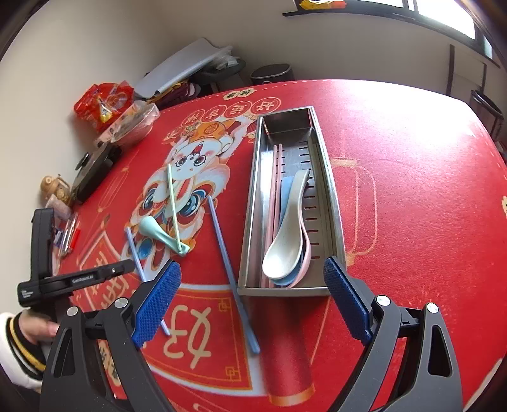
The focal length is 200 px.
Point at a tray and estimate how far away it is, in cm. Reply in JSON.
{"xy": [294, 127], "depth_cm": 31.4}
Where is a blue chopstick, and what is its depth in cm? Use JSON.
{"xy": [250, 337], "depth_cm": 16.7}
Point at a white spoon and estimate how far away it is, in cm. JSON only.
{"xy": [282, 255], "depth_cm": 18.5}
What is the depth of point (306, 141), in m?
0.294
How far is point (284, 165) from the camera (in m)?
0.280
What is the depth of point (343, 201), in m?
0.219
